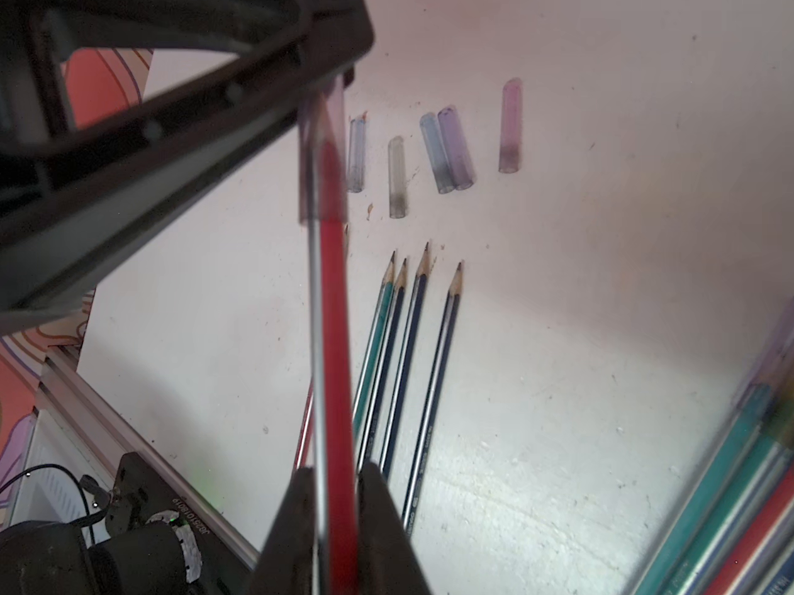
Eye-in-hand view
[request] What about the bare-tipped black pencil seen at (457, 282), within 33cm of the jaw tips? Write 1 for yes and 0 for no.
[reply] 1
